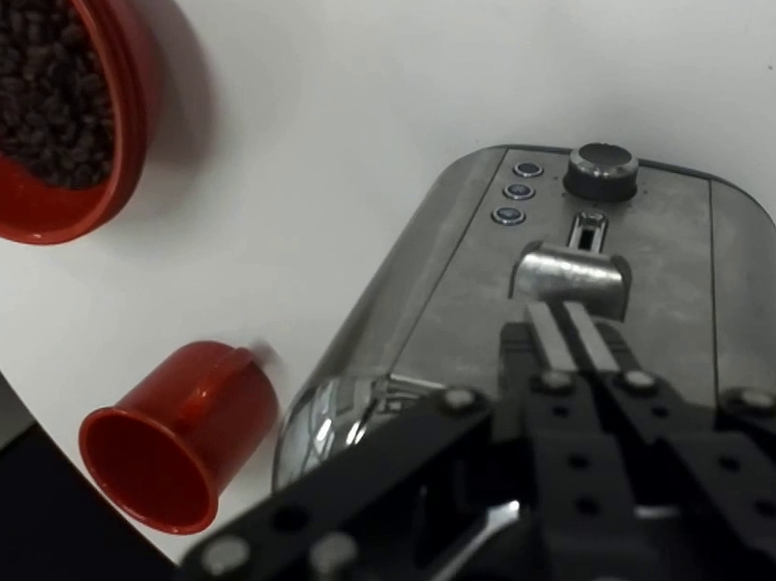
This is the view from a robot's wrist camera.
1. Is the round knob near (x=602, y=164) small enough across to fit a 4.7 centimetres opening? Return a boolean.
True
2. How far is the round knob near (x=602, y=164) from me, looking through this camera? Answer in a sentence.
The camera is separated from the round knob near (x=602, y=164) by 0.258 metres.
